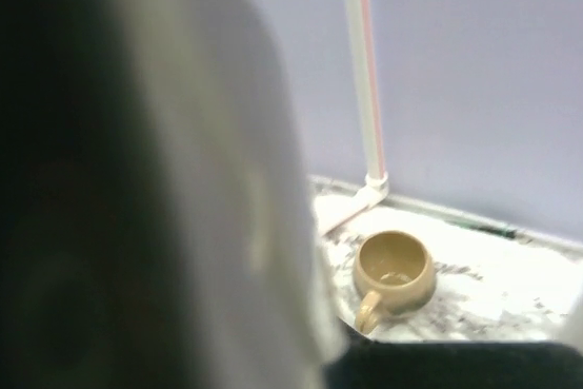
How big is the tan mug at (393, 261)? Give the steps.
Physical size ≈ 10.6 cm
Opposite edges: (393, 231), (395, 317)
Size in pixels = √((395 - 393)² + (317 - 231)²) = 86 px
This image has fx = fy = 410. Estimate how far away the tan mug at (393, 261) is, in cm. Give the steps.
Distance = focal length · physical size / size in pixels = 410 · 10.6 / 86 = 50.5 cm
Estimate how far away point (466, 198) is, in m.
0.594
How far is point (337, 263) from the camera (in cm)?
61.8
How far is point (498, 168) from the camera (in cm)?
52.6
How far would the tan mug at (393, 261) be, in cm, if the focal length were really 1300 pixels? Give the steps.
Distance = focal length · physical size / size in pixels = 1300 · 10.6 / 86 = 160.2 cm
